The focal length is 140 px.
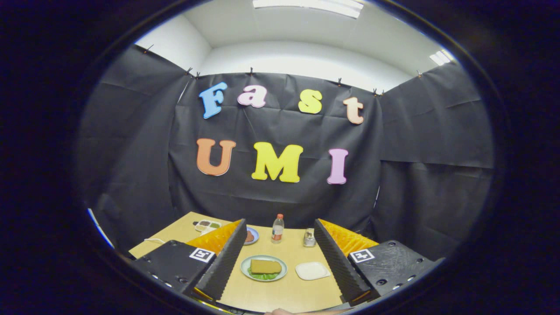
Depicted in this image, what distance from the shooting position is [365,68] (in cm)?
106.1

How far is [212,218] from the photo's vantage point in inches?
33.27

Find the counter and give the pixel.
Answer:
(288,293)

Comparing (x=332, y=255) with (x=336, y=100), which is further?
(x=336, y=100)

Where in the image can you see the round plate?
(246,265)

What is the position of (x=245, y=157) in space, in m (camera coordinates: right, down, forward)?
(-0.282, -0.023, 1.008)

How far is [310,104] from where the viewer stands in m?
1.043

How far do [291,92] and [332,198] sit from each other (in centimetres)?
103.6

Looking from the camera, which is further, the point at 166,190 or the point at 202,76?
the point at 202,76

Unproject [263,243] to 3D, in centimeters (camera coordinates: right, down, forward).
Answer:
(-12.4, 56.2, 68.7)

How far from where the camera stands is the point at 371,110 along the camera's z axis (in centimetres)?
103.3

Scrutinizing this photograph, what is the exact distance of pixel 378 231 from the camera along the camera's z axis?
790mm

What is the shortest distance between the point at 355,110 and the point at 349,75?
489mm

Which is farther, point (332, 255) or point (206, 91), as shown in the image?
point (206, 91)

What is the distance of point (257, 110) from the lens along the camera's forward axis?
1.010 metres

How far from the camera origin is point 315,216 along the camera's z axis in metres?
1.036

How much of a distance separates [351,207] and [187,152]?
4.658 feet

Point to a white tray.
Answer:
[312, 271]

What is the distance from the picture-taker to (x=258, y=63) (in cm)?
100.2

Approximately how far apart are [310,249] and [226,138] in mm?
1028
